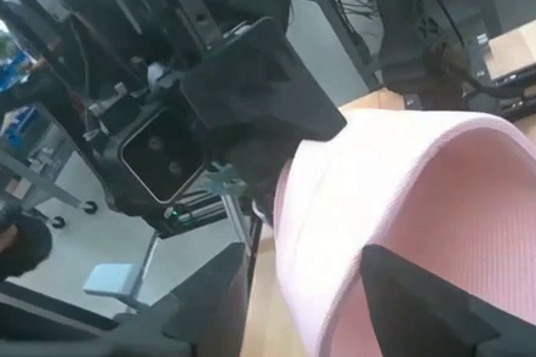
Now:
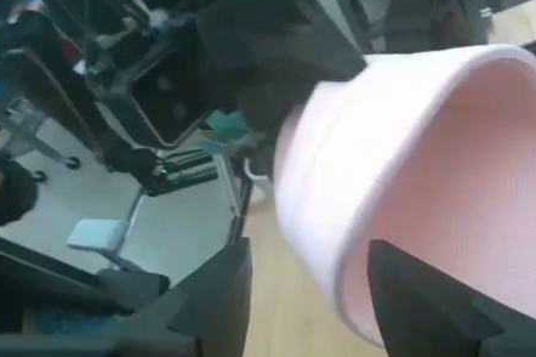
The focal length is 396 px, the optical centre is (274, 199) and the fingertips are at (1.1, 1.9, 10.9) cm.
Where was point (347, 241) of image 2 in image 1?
[341, 294]
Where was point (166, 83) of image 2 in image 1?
[158, 143]
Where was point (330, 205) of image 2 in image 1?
[325, 261]
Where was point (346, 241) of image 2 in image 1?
[340, 294]
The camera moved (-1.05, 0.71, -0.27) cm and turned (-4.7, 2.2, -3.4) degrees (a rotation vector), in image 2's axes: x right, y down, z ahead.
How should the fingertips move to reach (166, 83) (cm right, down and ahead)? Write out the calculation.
In image 1: (158, 143)
Lens distortion: small
With the camera's turn undone = (158, 143) rotated by (4.7, -2.2, 3.4) degrees = (144, 101)
Disparity in x = 144 - 166 = -22 px
Pixels from centre = 144 - 274 = -130 px
Depth = (focal length × move right - pixels from centre × move ahead) / disparity = (396 × (-1.05) - (-130) × (-0.27)) / (-22) = (-415.8 - 35.1) / (-22) = -450.9 / (-22) = 20.5 cm
Right of the camera = (x - centre x) × depth / focal length = (166 - 274) × 20.5 / 396 = -5.6 cm
Down from the camera = (y - centre y) × depth / focal length = (83 - 199) × 20.5 / 396 = -6.0 cm
From the fingertips = (right, down, depth) - fingertips = (-5.6, -6.0, 20.5) - (1.1, 1.9, 10.9) = (-6.7, -7.9, 9.6) cm
Between the fingers? no
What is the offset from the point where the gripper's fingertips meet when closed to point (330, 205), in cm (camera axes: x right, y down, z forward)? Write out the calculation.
In image 1: (325, 261)
Lens distortion: small
With the camera's turn undone = (325, 261) rotated by (4.7, -2.2, 3.4) degrees = (306, 230)
Disparity in y = 230 - 205 = 25 px
Pixels from centre = 230 - 199 = 31 px
Depth = (focal length × move down - pixels from centre × move ahead) / disparity = (396 × 0.71 - 31 × (-0.27)) / 25 = (281.16 - (-8.37)) / 25 = 289.53 / 25 = 11.6 cm
Right of the camera = (x - centre x) × depth / focal length = (330 - 274) × 11.6 / 396 = 1.6 cm
Down from the camera = (y - centre y) × depth / focal length = (205 - 199) × 11.6 / 396 = 0.2 cm
From the fingertips = (right, down, depth) - fingertips = (1.6, 0.2, 11.6) - (1.1, 1.9, 10.9) = (0.5, -1.7, 0.7) cm
Between the fingers? maybe
